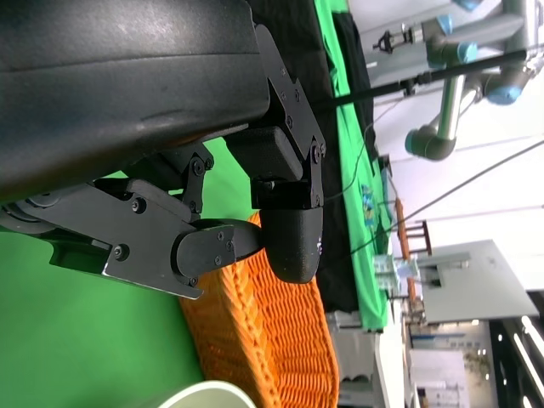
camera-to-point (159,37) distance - 6.8 cm
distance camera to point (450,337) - 507.7 cm
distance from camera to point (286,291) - 44.2 cm
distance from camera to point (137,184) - 9.3 cm
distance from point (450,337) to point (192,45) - 602.9 cm
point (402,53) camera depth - 135.5 cm
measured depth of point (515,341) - 439.7 cm
